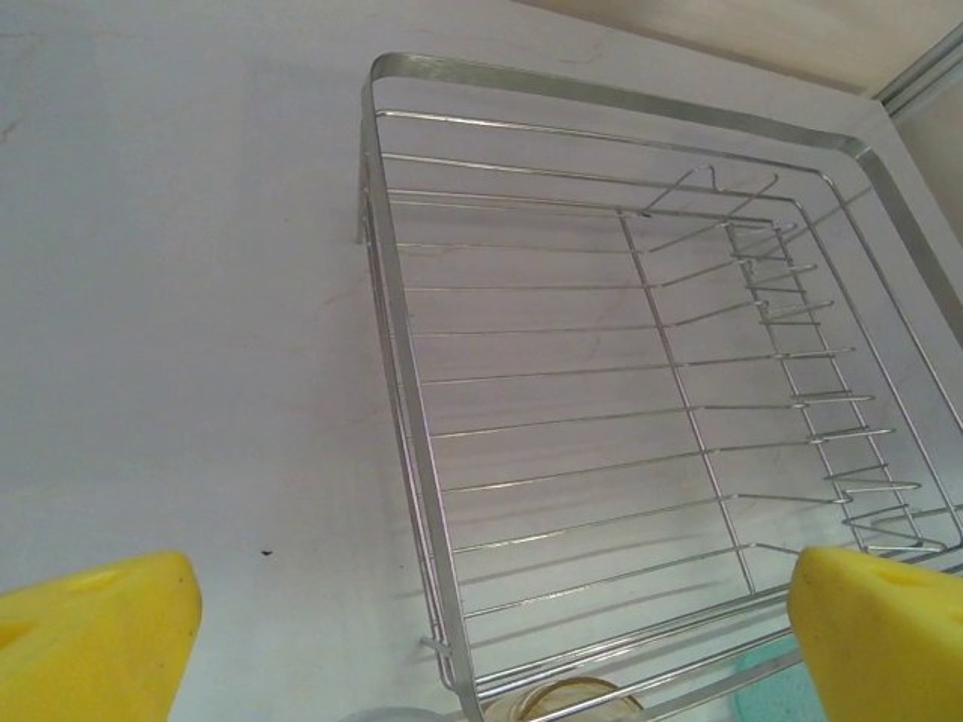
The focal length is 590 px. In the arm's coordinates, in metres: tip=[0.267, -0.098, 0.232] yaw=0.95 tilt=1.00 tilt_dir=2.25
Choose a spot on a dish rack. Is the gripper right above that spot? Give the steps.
Dish rack: at (664, 382)
Spot straight below the gripper: (309, 643)
Offset right in the image ≈ 0.220 m
Offset up in the image ≈ 0.170 m
Image right, in the arm's axes = (cos(yaw), sin(yaw)) = (cos(0.95), sin(0.95)) = (0.582, 0.813)
Image up, in the arm's axes = (-sin(yaw), cos(yaw)) = (-0.813, 0.582)
Move = offset right * image right + offset up * image up = 0.220 * (0.582, 0.813) + 0.170 * (-0.813, 0.582) = (-0.010, 0.278) m
Target = tip + move = (0.267, -0.098) + (-0.010, 0.278) = (0.257, 0.180) m
Distance to move = sqrt((-0.010)^2 + 0.278^2) = 0.278 m
Lined up (within 0.02 m)? 0.278 >= 0.02, so no
